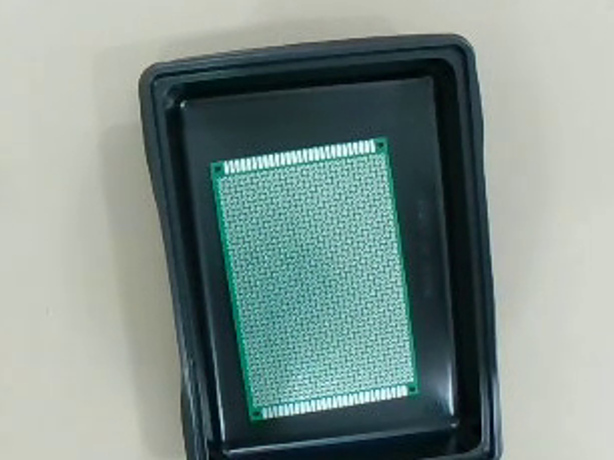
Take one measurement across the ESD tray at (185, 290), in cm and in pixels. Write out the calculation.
True span ≈ 13.4 cm
Edge pixels: (172, 284), (489, 247)
Span in the image = √((489 − 172)² + (284 − 247)²) = 319 px
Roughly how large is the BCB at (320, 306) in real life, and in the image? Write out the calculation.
True span ≈ 12.0 cm
Edge pixels: (297, 149), (336, 409)
Span in the image = √((336 − 297)² + (409 − 149)²) = 263 px
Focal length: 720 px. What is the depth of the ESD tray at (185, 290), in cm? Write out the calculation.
Depth = focal length × true span / span in the image = 720 × 13.4 / 319 = 30.2 cm
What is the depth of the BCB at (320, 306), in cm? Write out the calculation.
Depth = focal length × true span / span in the image = 720 × 12.0 / 263 = 32.9 cm
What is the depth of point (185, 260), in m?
0.299
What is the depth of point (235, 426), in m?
0.333
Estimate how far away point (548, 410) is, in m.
0.333
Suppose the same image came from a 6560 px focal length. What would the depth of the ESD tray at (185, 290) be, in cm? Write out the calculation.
Depth = focal length × true span / span in the image = 6560 × 13.4 / 319 = 275.6 cm
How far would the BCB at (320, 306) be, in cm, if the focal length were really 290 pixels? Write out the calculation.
Depth = focal length × true span / span in the image = 290 × 12.0 / 263 = 13.2 cm
